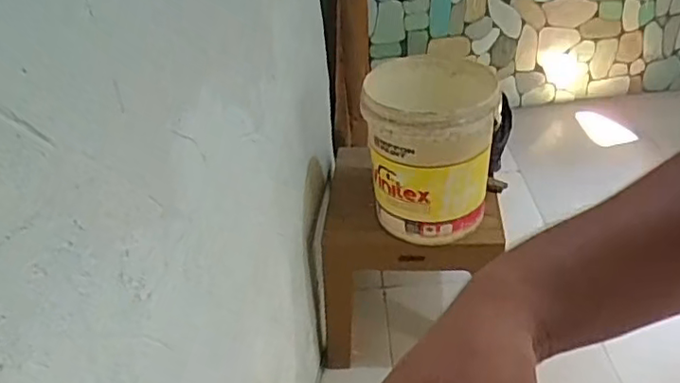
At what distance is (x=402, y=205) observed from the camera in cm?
142.2

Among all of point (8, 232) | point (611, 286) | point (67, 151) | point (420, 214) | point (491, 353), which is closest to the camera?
point (491, 353)

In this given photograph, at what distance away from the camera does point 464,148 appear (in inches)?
51.18

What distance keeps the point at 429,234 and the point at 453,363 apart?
122.9cm

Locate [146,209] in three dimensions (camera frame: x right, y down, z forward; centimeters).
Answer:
(-21.8, 2.0, 69.4)

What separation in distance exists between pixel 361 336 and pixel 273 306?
2.129 ft

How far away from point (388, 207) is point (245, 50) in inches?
23.13

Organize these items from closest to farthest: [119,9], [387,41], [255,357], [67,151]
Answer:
[67,151], [119,9], [255,357], [387,41]

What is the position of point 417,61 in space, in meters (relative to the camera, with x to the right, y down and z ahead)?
(0.178, -0.300, 1.417)

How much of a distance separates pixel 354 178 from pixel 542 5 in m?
1.325

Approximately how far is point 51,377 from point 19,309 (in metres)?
0.079

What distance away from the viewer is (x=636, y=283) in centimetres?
30.7

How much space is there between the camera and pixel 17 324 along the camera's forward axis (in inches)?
18.94

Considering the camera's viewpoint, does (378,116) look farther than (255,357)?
Yes

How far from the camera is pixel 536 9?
251.3 centimetres

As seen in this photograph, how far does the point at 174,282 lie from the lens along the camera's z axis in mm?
761

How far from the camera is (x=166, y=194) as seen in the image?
2.417ft

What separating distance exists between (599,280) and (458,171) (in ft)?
3.432

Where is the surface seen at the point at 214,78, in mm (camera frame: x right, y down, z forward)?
(-183, -165, 896)

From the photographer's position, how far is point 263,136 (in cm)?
111.1

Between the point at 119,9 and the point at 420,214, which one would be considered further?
the point at 420,214

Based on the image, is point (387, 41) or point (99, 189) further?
point (387, 41)

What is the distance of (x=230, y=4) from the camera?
936 millimetres
